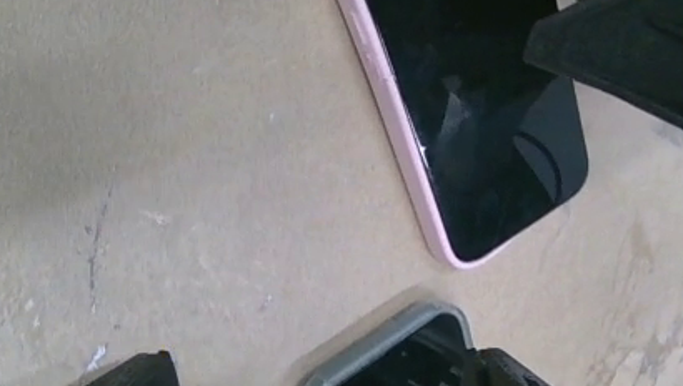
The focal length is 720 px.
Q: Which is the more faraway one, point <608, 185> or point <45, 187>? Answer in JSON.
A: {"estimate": "point <608, 185>"}
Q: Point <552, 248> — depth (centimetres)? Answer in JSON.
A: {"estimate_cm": 31}
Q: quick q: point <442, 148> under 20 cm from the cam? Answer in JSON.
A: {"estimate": false}
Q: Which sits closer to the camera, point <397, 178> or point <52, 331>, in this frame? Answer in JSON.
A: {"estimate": "point <52, 331>"}
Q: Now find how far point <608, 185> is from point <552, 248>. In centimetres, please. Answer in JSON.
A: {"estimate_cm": 4}
